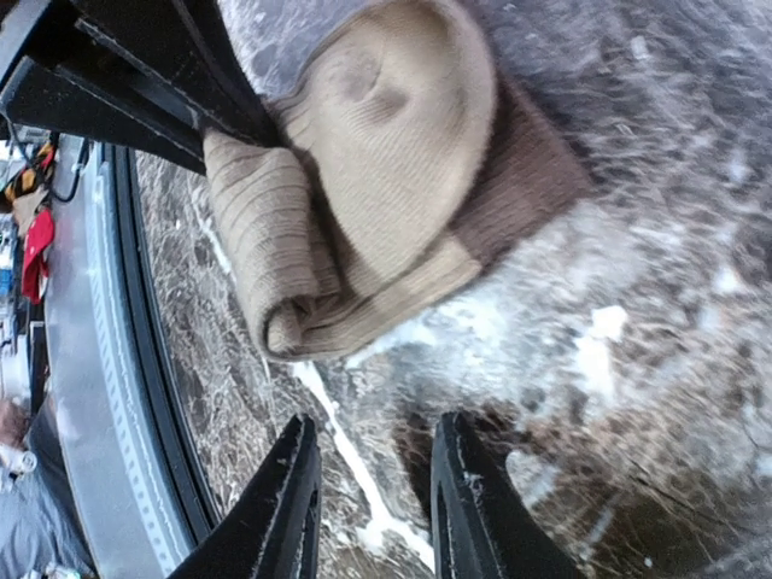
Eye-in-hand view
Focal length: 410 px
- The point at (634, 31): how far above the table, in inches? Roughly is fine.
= 0
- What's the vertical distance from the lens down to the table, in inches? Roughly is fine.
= 3
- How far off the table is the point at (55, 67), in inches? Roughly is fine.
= 3
